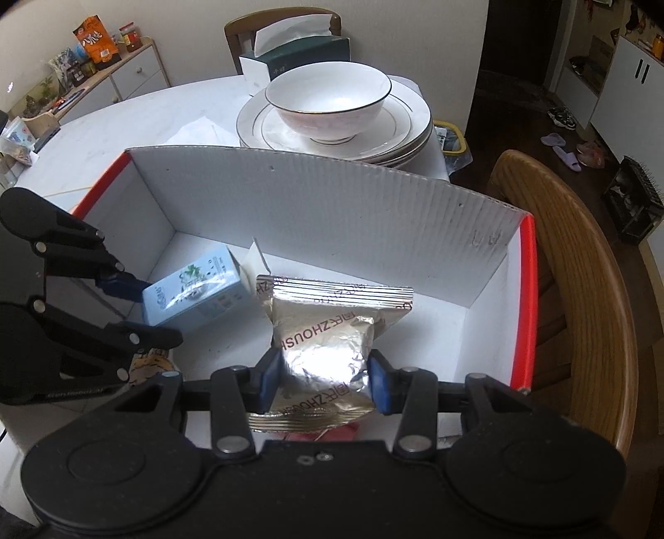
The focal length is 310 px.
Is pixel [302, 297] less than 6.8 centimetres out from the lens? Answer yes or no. no
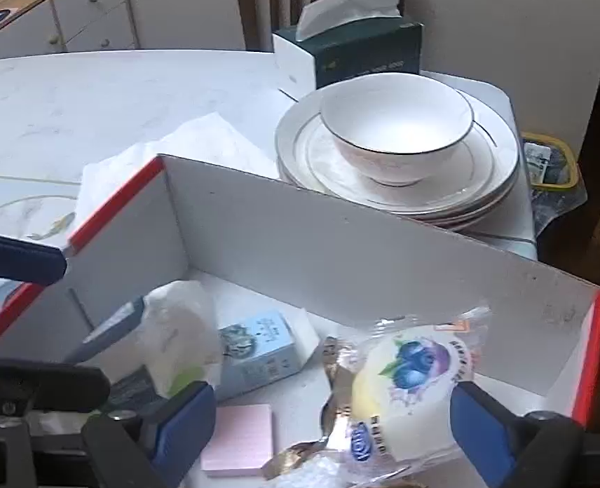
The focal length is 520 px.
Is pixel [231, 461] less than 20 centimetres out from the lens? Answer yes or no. no
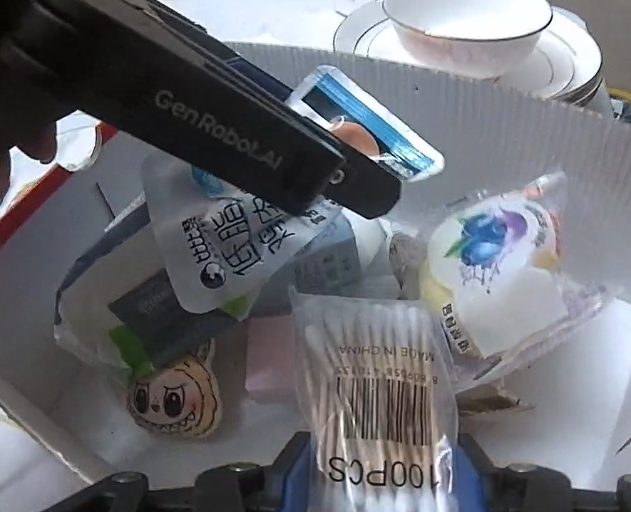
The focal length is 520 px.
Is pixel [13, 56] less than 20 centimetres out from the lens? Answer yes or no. yes
